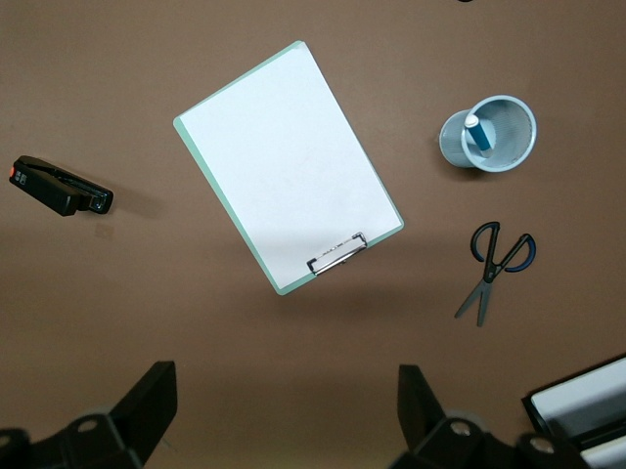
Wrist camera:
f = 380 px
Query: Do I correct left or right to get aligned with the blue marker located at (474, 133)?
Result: The blue marker located at (474, 133)? right.
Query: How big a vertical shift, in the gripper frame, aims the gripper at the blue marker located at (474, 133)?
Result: Nudge it 150 millimetres up.
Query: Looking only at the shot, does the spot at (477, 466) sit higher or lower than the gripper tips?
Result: The spot at (477, 466) is lower in the shot.
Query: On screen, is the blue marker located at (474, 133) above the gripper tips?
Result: Yes.
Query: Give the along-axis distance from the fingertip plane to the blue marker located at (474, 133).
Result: Roughly 314 millimetres ahead of the tips.
